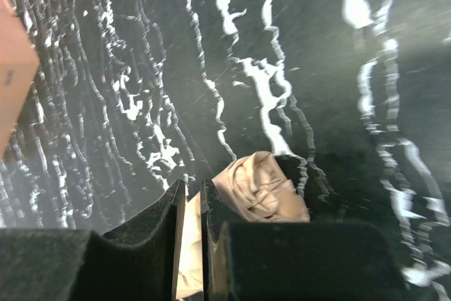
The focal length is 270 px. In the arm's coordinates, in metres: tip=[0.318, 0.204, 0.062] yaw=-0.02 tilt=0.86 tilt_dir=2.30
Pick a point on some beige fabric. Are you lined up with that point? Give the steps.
Beige fabric: at (252, 183)
Where the gripper would land if lowered straight down: (239, 162)
Error right in the picture ≈ 0.029 m
Error up in the picture ≈ 0.004 m
Picture right, in the arm's axes = (cos(yaw), sin(yaw)) = (cos(-0.02), sin(-0.02)) = (1.000, -0.020)
Picture up, in the arm's axes = (-sin(yaw), cos(yaw)) = (0.020, 1.000)
Move = error right · picture right + error up · picture up = 0.029 · (1.000, -0.020) + 0.004 · (0.020, 1.000) = (0.029, 0.003) m
Target = tip + move = (0.318, 0.204) + (0.029, 0.003) = (0.347, 0.207) m
Distance to move = √(0.029² + 0.003²) = 0.029 m
Lined up (within 0.02 m)? 0.029 ≥ 0.02, so no
